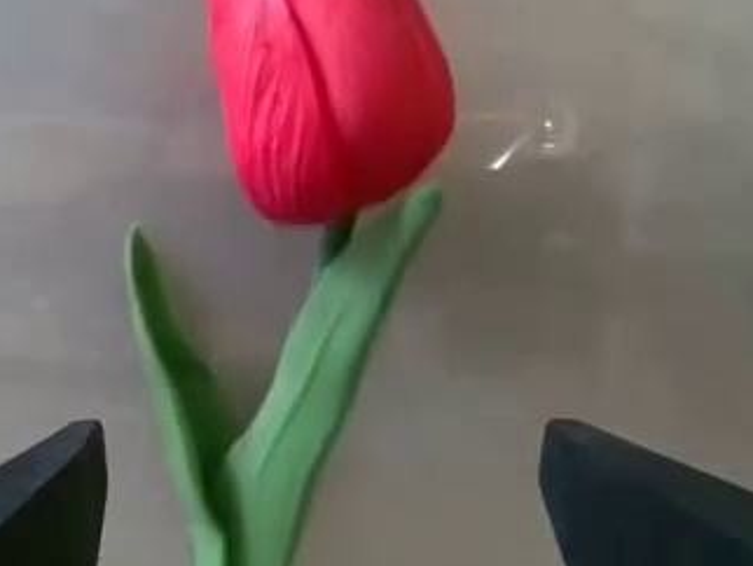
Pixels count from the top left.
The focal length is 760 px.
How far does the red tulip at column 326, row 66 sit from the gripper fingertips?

2.1 in

